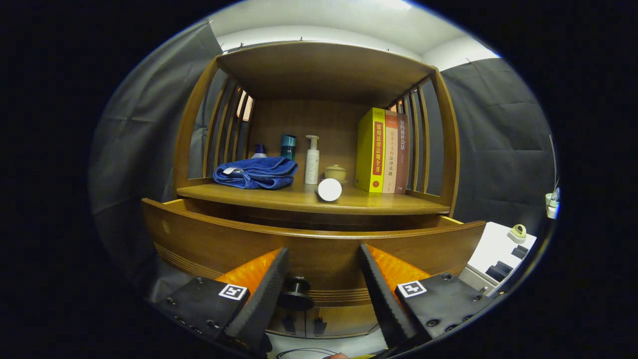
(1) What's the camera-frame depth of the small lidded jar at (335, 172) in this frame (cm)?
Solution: 52.0 cm
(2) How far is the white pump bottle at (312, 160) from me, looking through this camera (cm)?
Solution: 56.2 cm
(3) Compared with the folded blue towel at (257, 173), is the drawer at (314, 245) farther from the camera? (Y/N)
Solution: N
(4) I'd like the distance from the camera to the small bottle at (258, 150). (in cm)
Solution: 56.3 cm
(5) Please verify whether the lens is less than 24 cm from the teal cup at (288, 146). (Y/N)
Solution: N
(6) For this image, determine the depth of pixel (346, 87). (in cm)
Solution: 44.8 cm
